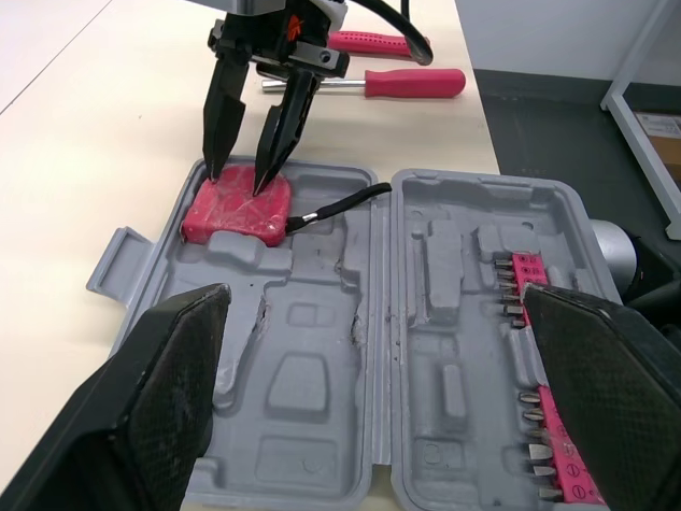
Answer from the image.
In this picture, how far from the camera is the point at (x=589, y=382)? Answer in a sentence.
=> In this image, the depth of the point at (x=589, y=382) is roughly 7.4 cm.
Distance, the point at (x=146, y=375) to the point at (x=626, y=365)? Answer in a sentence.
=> Measured in 3D, the distance from the point at (x=146, y=375) to the point at (x=626, y=365) is 7.2 cm.
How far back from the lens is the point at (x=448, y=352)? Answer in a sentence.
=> Measured from the camera, the point at (x=448, y=352) is 21.1 cm away.
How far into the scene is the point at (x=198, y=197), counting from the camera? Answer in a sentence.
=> The point at (x=198, y=197) lies at roughly 25.2 cm from the camera.
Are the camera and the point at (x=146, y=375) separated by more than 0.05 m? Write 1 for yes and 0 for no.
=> 1
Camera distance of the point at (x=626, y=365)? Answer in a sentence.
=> Looking through the camera, the point at (x=626, y=365) is about 6.4 cm away.
